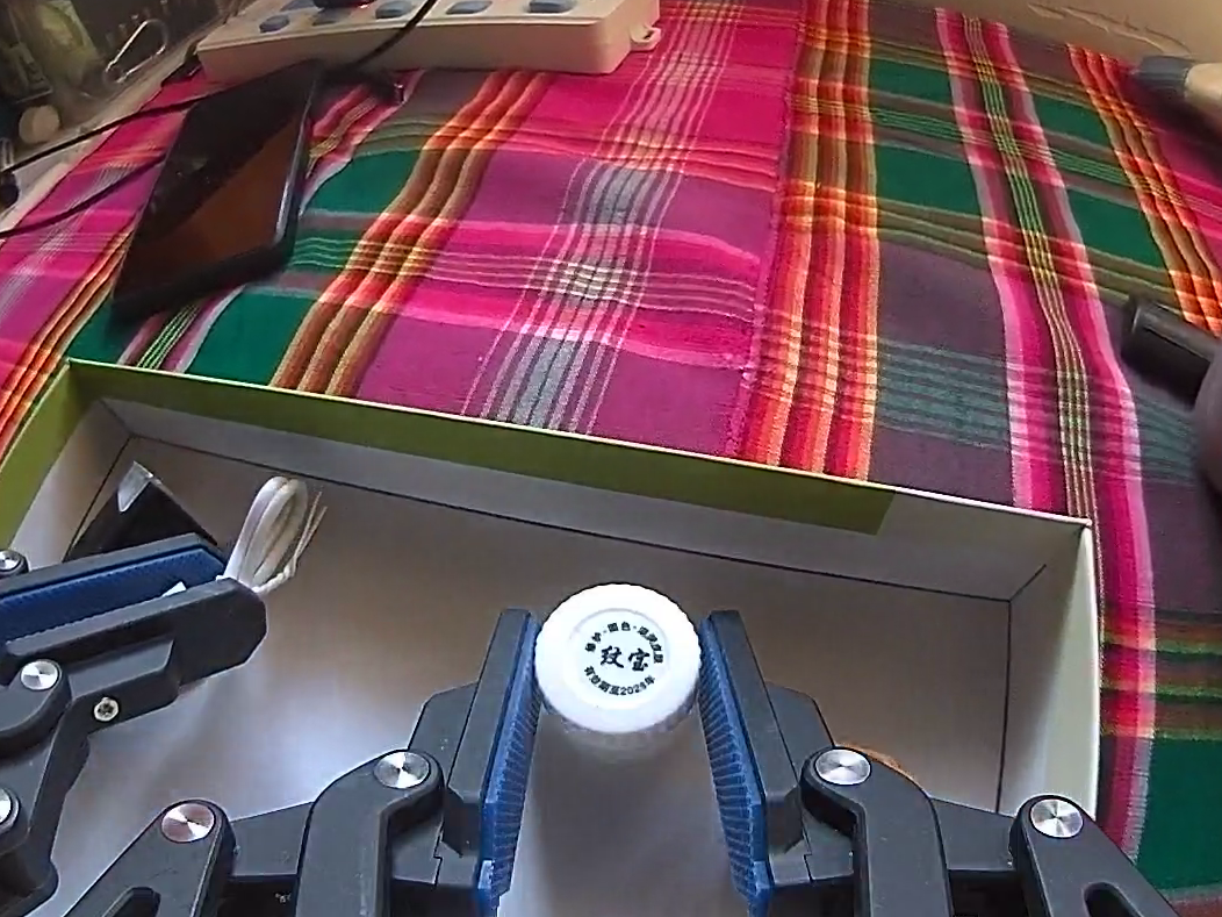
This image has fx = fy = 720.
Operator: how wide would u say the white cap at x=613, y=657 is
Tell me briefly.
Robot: The white cap at x=613, y=657: about 1.0 in.
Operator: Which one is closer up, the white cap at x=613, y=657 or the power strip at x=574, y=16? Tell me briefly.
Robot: It's the white cap.
